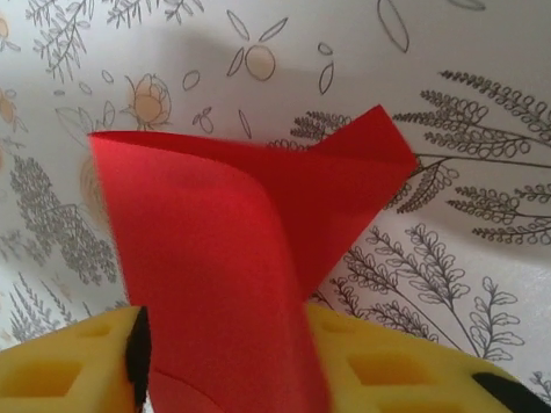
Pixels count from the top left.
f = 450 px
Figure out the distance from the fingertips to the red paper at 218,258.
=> about 41 mm
